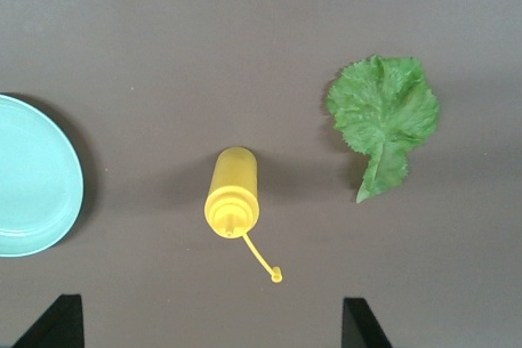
With the gripper as reference, the leaf at (382, 102) sits to the right.
The fingertips would draw level with the leaf at (382, 102) after a forward move of 12.9 inches.
In the camera picture, the jaws need to travel toward the leaf at (382, 102) by going up.
